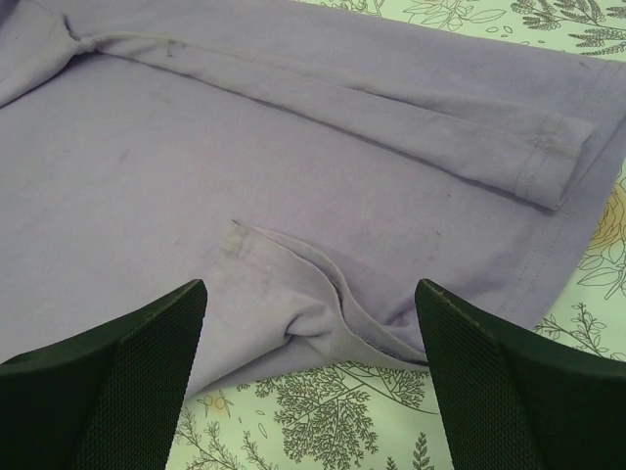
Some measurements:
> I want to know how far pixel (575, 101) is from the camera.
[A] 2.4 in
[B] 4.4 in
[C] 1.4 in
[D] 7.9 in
D
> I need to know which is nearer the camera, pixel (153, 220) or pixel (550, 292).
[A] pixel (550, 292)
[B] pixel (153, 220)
A
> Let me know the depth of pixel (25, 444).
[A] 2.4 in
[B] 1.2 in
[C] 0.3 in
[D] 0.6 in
A
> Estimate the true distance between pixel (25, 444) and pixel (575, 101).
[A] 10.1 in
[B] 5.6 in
A
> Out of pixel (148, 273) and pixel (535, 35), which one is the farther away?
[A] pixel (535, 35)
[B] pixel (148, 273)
B
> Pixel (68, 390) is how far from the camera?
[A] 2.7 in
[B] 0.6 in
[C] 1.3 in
A
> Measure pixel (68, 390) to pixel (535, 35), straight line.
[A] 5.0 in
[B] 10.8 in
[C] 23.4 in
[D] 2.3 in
B
